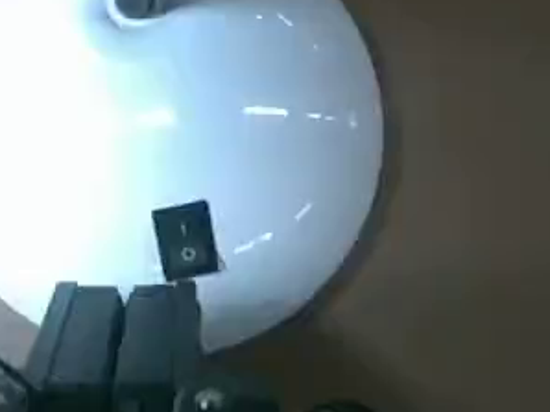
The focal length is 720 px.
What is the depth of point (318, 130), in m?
0.221
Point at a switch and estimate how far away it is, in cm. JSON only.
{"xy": [185, 239], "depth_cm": 19.2}
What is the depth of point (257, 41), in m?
0.224
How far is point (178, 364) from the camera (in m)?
0.116
